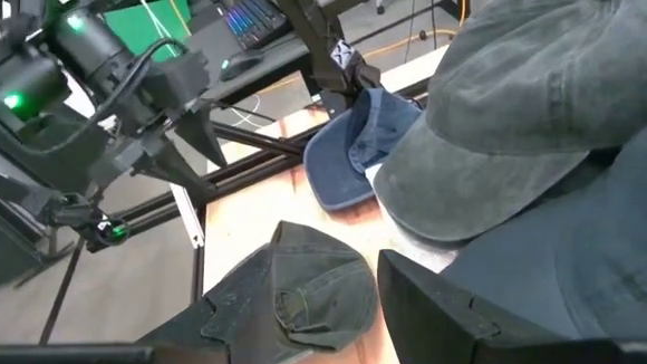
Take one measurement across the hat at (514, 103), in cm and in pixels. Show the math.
Actual size ≈ 13.3 cm
Endpoints: (464, 25), (561, 176)
Size in pixels = sqrt((561 - 464)^2 + (176 - 25)^2) = 179 px
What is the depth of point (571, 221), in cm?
21.0
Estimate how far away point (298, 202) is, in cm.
63.7
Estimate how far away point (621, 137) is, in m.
0.21
